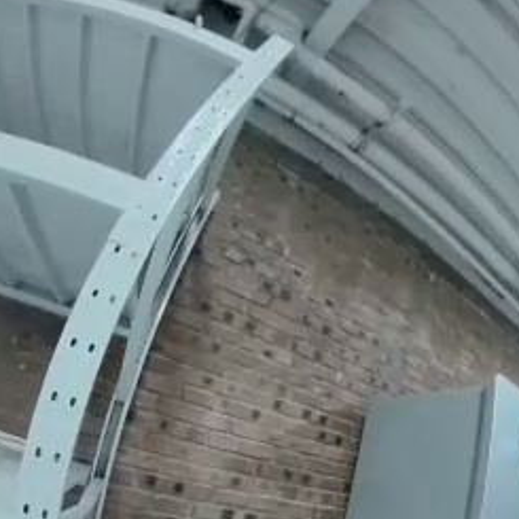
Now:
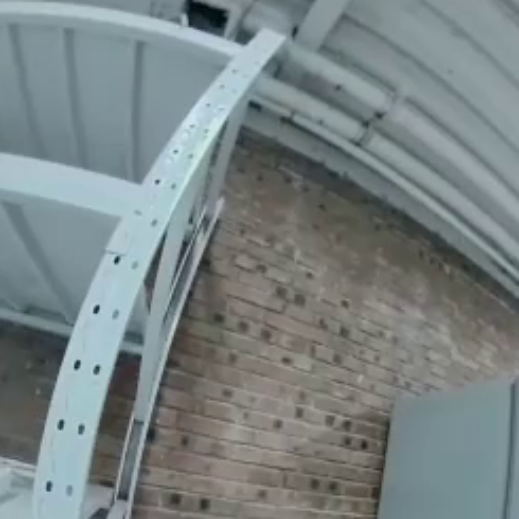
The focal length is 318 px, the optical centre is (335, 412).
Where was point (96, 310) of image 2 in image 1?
[94, 294]
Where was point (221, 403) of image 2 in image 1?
[201, 390]
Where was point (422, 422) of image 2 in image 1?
[395, 423]
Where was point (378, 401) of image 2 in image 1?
[354, 399]
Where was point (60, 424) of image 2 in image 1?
[53, 396]
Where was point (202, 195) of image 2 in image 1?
[199, 189]
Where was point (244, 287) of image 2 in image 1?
[232, 278]
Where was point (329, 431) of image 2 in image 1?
[305, 424]
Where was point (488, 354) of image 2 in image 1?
[465, 362]
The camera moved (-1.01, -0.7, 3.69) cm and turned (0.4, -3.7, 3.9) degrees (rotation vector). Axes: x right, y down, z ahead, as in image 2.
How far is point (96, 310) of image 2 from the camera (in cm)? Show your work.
Match in image 1: (94, 294)
Lens distortion: too large to triangulate
Estimated depth ≈ 27.9 cm
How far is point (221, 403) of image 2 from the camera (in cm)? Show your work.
Match in image 1: (201, 390)
Lens distortion: small
With the camera's turn undone = (201, 390) rotated by (-0.4, 3.7, -3.9) degrees = (224, 401)
Disparity in x = 224 - 221 = 3 px, too small to triangulate
Estimated depth ≈ 98.4 cm
